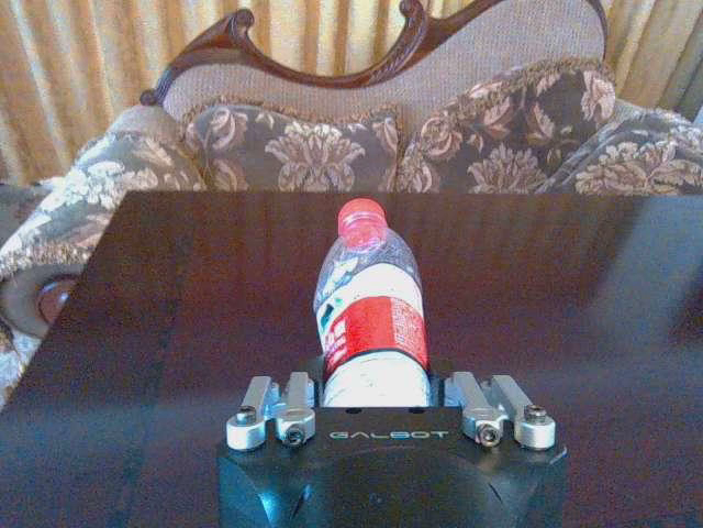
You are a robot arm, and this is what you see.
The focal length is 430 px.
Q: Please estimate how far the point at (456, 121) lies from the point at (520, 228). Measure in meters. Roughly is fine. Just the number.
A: 1.1
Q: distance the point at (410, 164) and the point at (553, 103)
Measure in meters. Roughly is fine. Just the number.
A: 0.5
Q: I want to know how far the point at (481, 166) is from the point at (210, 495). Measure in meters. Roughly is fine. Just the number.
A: 1.4
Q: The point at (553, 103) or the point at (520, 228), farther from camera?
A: point at (553, 103)
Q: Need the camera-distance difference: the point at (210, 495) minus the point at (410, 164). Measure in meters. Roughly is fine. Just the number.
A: -1.3
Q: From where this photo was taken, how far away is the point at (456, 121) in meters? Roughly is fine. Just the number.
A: 1.4
